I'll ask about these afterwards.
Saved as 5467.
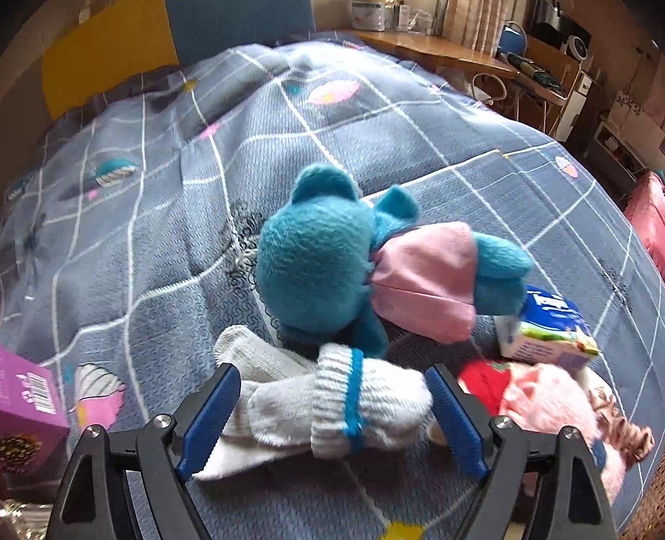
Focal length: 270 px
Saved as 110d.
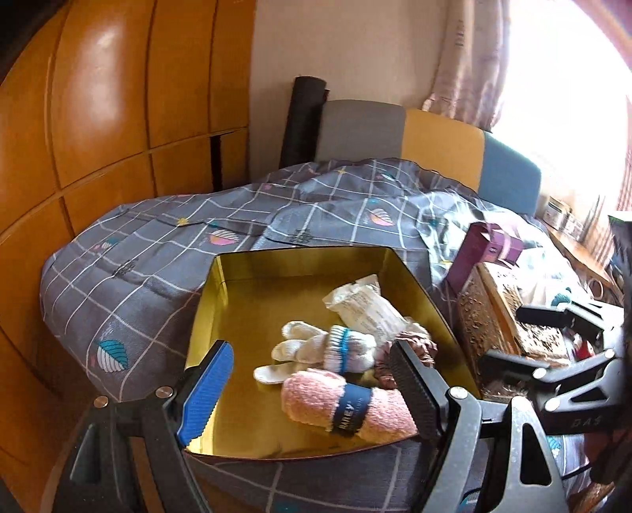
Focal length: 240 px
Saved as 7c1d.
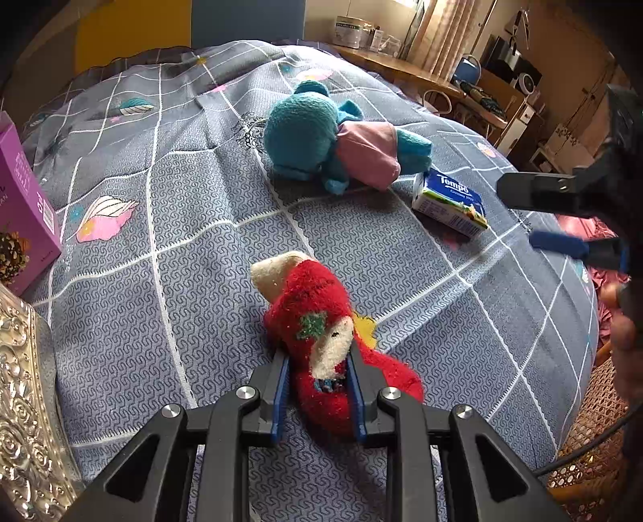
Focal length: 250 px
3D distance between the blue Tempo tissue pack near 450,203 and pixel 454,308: 9.1 centimetres
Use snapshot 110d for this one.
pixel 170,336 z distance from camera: 27.5 centimetres
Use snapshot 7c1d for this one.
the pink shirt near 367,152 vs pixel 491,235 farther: Pixel 491,235
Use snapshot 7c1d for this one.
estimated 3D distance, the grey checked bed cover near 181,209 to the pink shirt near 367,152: 15.1 centimetres
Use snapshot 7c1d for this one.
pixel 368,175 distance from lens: 18.4 centimetres
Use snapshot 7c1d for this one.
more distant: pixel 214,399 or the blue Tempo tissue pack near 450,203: The blue Tempo tissue pack near 450,203
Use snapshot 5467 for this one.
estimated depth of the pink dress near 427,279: 12.9 centimetres
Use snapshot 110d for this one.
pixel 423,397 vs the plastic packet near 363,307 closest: Pixel 423,397
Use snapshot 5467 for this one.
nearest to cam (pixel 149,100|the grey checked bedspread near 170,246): The grey checked bedspread near 170,246
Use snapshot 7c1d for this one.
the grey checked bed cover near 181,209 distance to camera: 16.0 centimetres
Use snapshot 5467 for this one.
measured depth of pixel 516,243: 19.3 centimetres
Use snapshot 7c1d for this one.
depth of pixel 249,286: 14.1 centimetres
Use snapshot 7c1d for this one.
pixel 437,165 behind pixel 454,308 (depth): 10.3 centimetres
